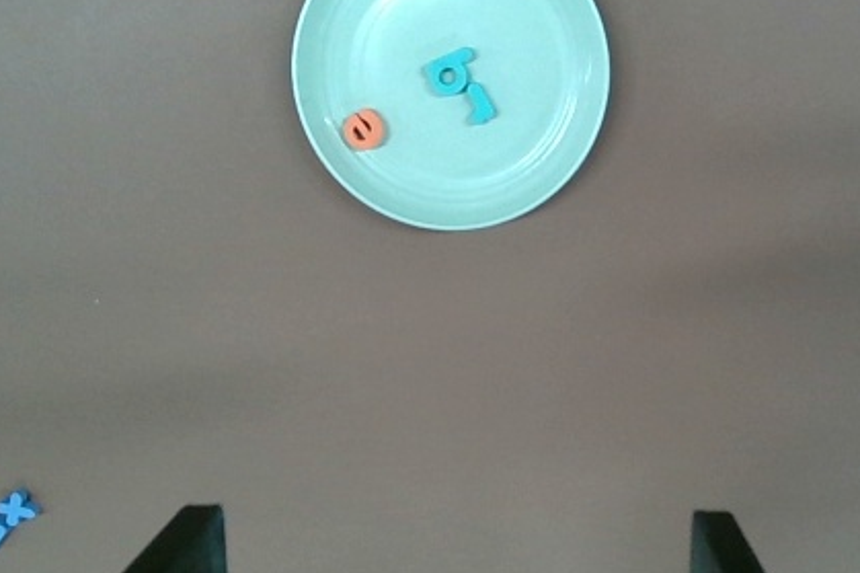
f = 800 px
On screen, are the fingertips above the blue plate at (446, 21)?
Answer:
no
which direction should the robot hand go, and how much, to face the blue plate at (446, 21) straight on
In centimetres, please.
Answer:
3.2 centimetres to the left; 15.8 centimetres up
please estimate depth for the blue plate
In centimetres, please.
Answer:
50.8 centimetres
